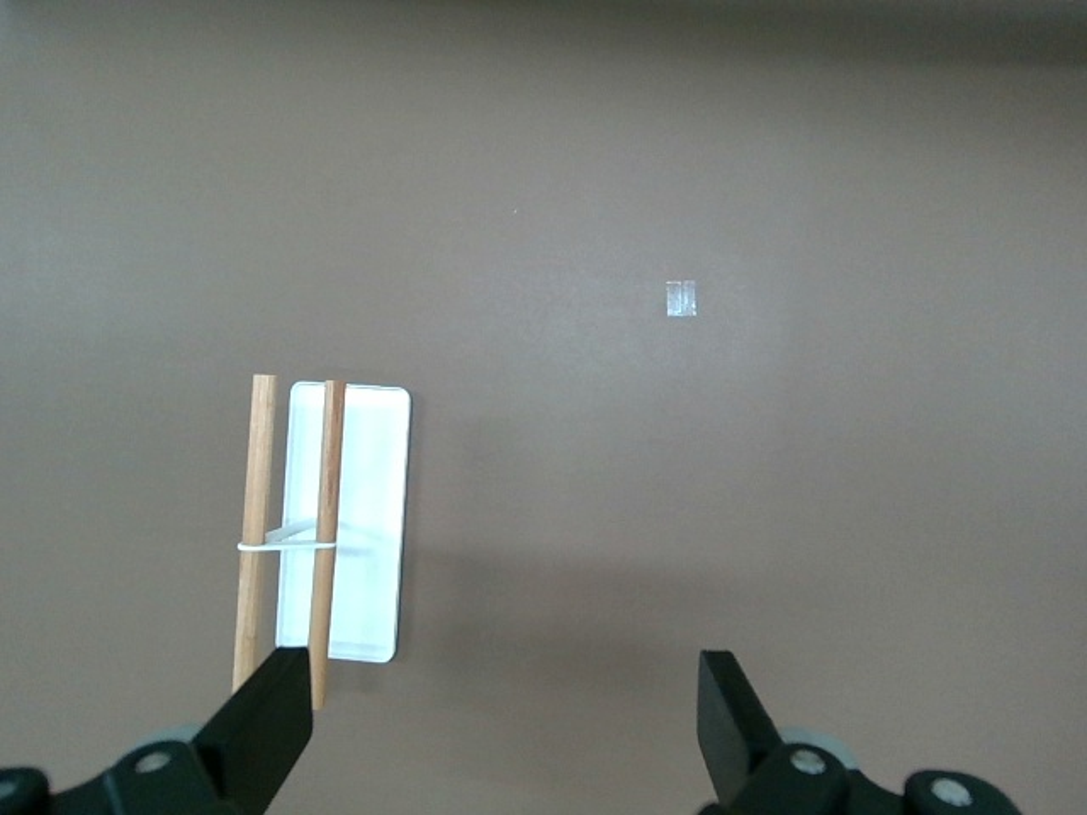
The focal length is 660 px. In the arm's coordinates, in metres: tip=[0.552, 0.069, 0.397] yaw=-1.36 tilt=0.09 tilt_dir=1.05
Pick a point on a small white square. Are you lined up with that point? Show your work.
Small white square: pixel (681, 289)
Spot straight below the gripper: (571, 475)
Error right in the picture: about 0.096 m
Error up in the picture: about 0.156 m
Picture right, in the arm's axes = (cos(yaw), sin(yaw)) = (cos(-1.36), sin(-1.36)) = (0.209, -0.978)
Picture up, in the arm's axes = (-sin(yaw), cos(yaw)) = (0.978, 0.209)
Move = error right * picture right + error up * picture up = 0.096 * (0.209, -0.978) + 0.156 * (0.978, 0.209) = (0.173, -0.061) m
Target = tip + move = (0.552, 0.069) + (0.173, -0.061) = (0.725, 0.008) m
Length of the move = sqrt(0.173^2 + (-0.061)^2) = 0.183 m
Lined up (within 0.02 m)? 0.183 >= 0.02, so no
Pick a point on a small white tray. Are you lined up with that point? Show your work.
Small white tray: pixel (376, 411)
Spot straight below the gripper: (571, 475)
Error right in the picture: about -0.167 m
Error up in the picture: about 0.057 m
Picture right, in the arm's axes = (cos(yaw), sin(yaw)) = (cos(-1.36), sin(-1.36)) = (0.209, -0.978)
Picture up, in the arm's axes = (-sin(yaw), cos(yaw)) = (0.978, 0.209)
Move = error right * picture right + error up * picture up = -0.167 * (0.209, -0.978) + 0.057 * (0.978, 0.209) = (0.021, 0.175) m
Target = tip + move = (0.552, 0.069) + (0.021, 0.175) = (0.573, 0.244) m
Length of the move = sqrt(0.021^2 + 0.175^2) = 0.176 m
Lined up (within 0.02 m)? 0.176 >= 0.02, so no
